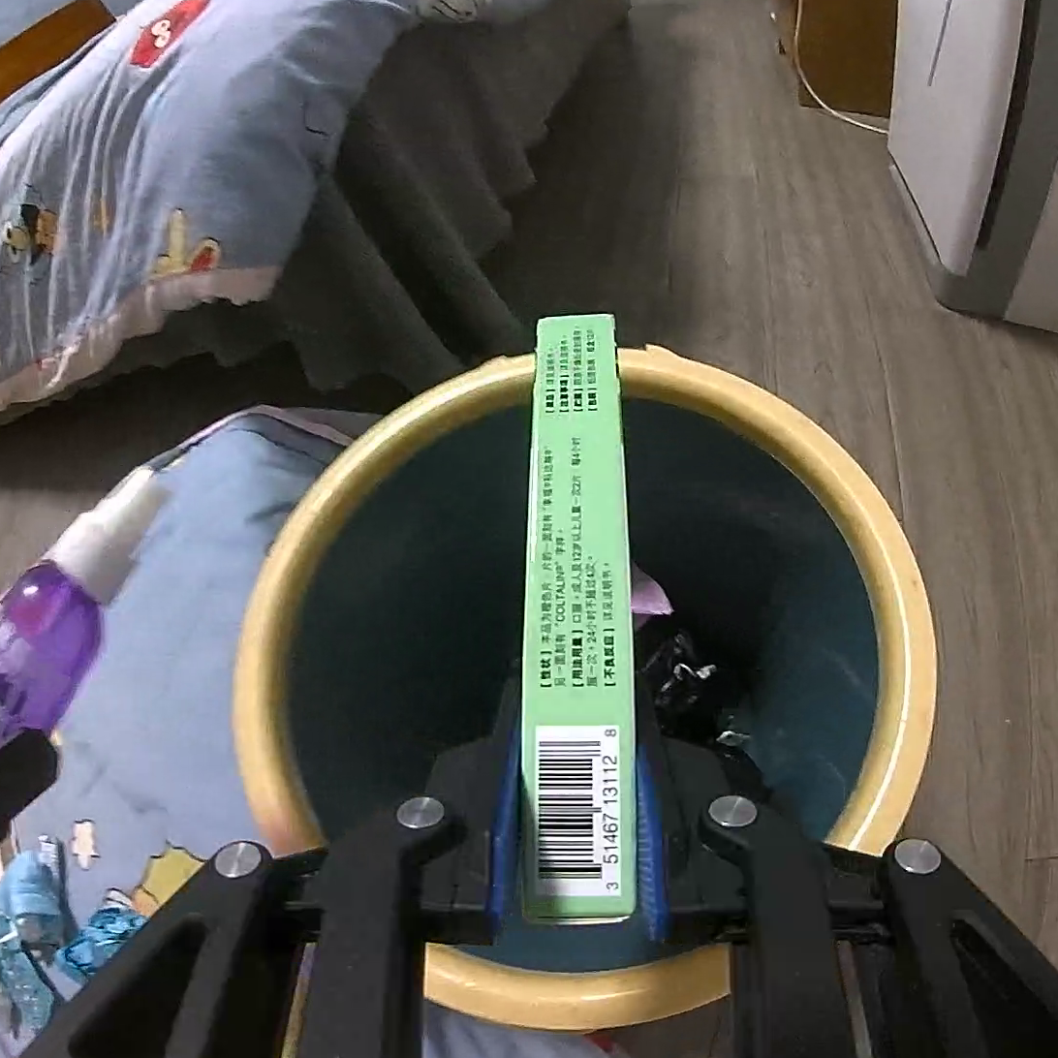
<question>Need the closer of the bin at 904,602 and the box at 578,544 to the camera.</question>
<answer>The box</answer>
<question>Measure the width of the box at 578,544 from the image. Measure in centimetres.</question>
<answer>1.9 cm</answer>
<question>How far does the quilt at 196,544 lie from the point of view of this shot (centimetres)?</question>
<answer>27.9 cm</answer>
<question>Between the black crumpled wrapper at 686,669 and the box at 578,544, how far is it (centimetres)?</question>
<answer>30.5 cm</answer>
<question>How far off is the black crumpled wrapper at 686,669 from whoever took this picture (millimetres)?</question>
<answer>394 mm</answer>
